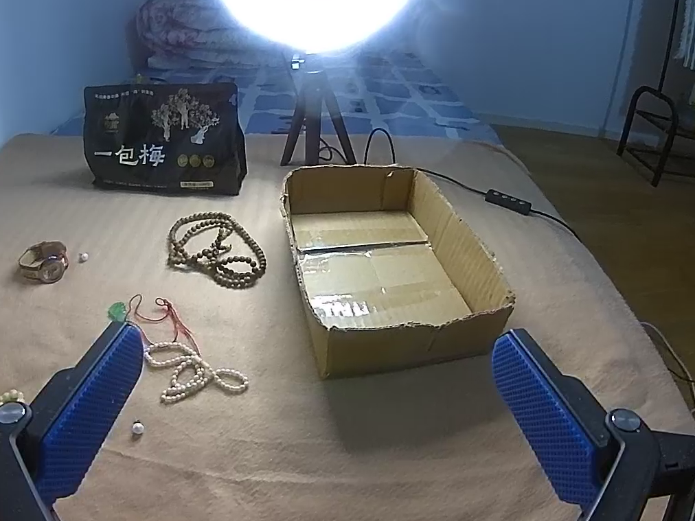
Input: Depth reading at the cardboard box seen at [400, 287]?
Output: Approx. 0.419 m
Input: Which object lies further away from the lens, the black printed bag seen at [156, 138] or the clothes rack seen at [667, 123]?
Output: The clothes rack
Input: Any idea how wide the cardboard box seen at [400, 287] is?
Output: Approx. 0.191 m
